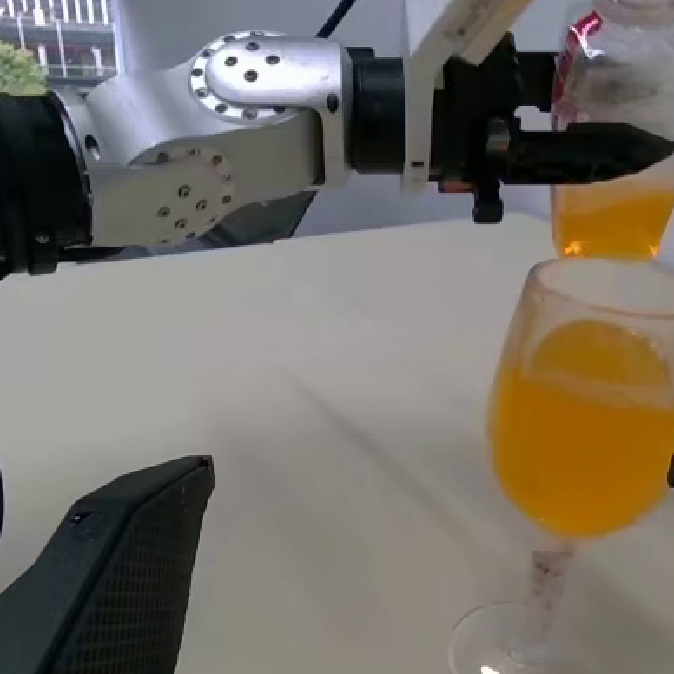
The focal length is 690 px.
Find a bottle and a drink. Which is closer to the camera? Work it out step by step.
Bottle: at (638, 54), depth ≈ 26.2 cm
Drink: at (588, 424), depth ≈ 21.7 cm
Depths: 21.7 < 26.2
Closer to the camera: drink
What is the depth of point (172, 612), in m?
0.09
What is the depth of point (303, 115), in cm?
28.0
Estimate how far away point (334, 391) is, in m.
0.50
